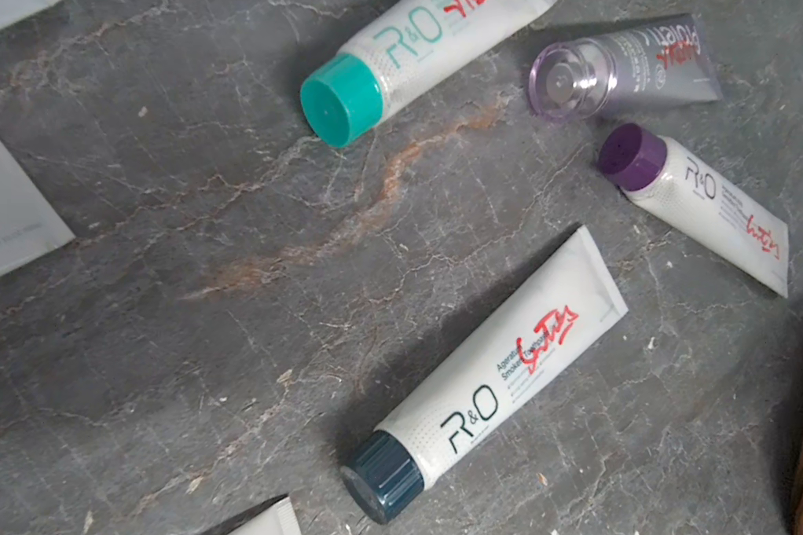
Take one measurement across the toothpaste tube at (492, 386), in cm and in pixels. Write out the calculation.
Actual size ≈ 3.4 cm
Endpoints: (455, 349), (516, 410)
Apparent size = √((516 - 455)² + (410 - 349)²) = 86 px
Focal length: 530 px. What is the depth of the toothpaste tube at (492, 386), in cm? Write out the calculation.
Distance = focal length · actual size / apparent size = 530 · 3.4 / 86 = 21.0 cm
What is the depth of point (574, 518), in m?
0.254
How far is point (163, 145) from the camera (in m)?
0.193
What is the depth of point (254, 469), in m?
0.195
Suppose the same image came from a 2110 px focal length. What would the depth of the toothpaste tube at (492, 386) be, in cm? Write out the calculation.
Distance = focal length · actual size / apparent size = 2110 · 3.4 / 86 = 83.4 cm
